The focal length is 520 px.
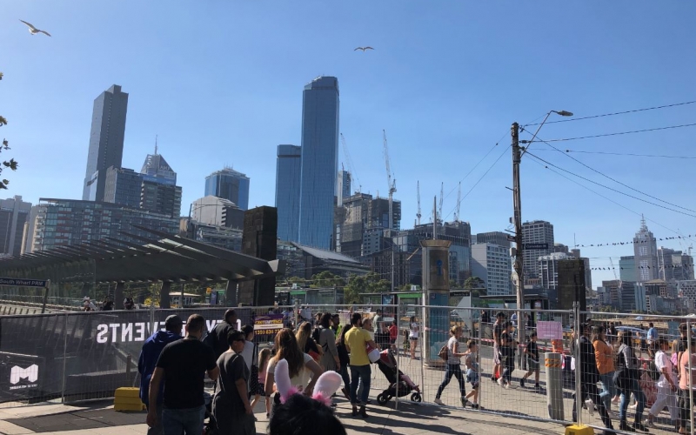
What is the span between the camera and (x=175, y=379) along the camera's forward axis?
521 cm

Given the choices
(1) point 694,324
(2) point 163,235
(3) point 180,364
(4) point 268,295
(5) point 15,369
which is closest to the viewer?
(3) point 180,364

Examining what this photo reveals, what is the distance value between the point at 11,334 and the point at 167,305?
18.5 meters

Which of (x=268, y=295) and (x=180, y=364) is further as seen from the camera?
(x=268, y=295)

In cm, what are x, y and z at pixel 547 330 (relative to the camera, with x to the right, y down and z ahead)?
(351, 198, 915)

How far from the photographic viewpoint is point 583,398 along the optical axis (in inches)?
348

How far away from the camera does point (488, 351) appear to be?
1115cm

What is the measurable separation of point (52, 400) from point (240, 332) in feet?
21.2

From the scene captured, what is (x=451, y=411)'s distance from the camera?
10008 millimetres

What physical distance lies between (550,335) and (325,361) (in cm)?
396

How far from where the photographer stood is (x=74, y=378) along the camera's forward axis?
1027cm

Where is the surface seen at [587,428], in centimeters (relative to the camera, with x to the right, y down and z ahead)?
(354, 312, 770)

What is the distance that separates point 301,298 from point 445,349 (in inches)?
1154

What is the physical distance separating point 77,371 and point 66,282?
26878 mm

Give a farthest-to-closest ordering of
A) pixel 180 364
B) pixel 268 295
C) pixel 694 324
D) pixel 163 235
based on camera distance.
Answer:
pixel 268 295 → pixel 163 235 → pixel 694 324 → pixel 180 364

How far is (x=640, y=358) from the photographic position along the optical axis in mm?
9000

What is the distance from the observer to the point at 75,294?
32500 mm

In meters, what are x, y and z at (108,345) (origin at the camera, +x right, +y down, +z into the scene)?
(-4.89, 2.62, 10.62)

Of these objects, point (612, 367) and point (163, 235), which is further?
point (163, 235)

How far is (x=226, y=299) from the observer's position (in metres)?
24.1

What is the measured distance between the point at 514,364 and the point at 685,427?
4.02 m

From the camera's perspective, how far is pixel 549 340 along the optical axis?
399 inches

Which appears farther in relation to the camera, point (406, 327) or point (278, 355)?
point (406, 327)
